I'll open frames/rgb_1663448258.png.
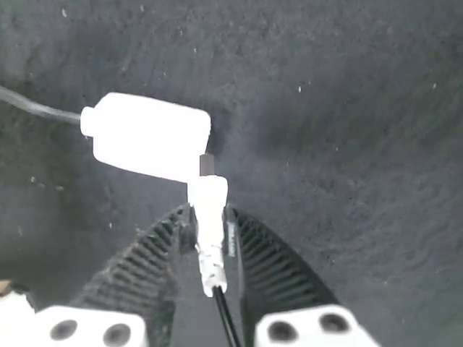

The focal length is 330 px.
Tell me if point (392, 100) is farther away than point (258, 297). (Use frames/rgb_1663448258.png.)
yes

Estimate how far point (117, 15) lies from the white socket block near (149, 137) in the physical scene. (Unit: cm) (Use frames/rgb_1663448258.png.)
5.0

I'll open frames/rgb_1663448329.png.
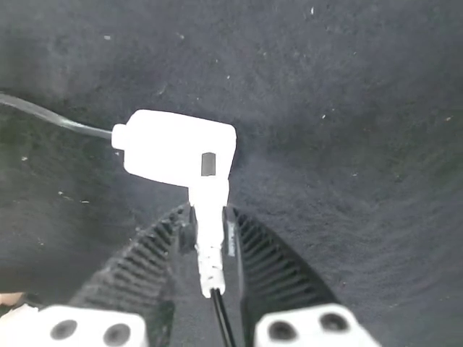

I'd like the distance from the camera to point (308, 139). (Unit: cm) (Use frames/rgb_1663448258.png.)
15.7

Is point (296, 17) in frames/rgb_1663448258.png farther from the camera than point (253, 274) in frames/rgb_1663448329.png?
yes

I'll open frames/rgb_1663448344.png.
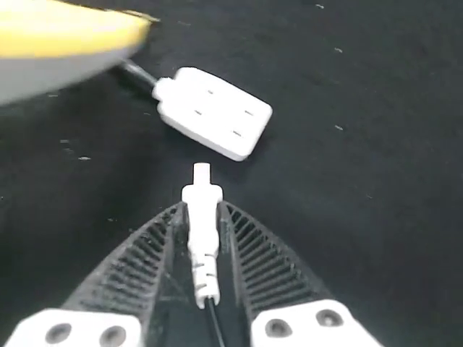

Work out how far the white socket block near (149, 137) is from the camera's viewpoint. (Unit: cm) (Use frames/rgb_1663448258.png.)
13.8

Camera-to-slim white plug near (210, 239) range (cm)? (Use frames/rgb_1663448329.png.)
12.5

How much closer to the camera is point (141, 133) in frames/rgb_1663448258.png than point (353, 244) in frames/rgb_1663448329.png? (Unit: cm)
5.4

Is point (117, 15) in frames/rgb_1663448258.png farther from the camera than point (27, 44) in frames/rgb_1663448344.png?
yes

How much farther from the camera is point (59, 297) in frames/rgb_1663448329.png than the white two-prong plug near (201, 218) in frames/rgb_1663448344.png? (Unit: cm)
10.1

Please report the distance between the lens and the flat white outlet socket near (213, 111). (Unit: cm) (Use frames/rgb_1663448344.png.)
15.5

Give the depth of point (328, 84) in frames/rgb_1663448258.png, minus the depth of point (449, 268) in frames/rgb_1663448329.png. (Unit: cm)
-5.4

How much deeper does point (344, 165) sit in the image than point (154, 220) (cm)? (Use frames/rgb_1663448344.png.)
6.1

